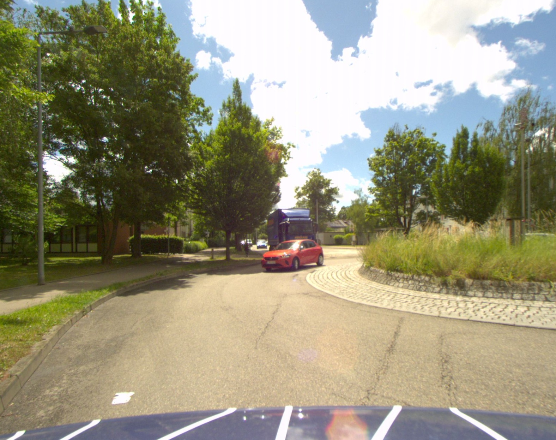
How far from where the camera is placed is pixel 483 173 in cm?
2470

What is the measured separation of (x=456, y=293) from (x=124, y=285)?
1036 centimetres

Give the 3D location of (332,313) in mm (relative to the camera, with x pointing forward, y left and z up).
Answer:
(7621, -1341, -2268)

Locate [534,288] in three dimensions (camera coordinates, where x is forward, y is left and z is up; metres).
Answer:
(6.72, -5.64, -1.50)

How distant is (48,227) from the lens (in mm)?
25450

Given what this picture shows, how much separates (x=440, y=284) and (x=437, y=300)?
1.61 ft

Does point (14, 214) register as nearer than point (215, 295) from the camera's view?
No

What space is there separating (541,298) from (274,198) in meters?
17.4

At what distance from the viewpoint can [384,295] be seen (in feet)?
30.0

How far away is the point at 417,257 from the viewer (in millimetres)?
9947

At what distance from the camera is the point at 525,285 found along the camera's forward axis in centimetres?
700

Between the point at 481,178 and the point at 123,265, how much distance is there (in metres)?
25.9

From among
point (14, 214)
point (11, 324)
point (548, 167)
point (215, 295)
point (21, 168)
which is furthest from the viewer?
point (548, 167)

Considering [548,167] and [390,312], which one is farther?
[548,167]

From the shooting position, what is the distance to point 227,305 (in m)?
8.38

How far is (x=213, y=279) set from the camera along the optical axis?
13.9m

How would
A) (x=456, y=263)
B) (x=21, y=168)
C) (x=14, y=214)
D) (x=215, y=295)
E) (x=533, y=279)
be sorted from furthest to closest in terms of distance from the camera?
(x=14, y=214), (x=21, y=168), (x=215, y=295), (x=456, y=263), (x=533, y=279)

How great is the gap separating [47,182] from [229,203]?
10.3 m

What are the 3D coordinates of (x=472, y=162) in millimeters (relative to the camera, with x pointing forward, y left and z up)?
(25178, -15427, 4457)

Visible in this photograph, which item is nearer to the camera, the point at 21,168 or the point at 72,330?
the point at 72,330

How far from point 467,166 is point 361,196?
4027 centimetres

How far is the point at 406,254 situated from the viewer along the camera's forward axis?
36.5ft

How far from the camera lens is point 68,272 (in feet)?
51.2
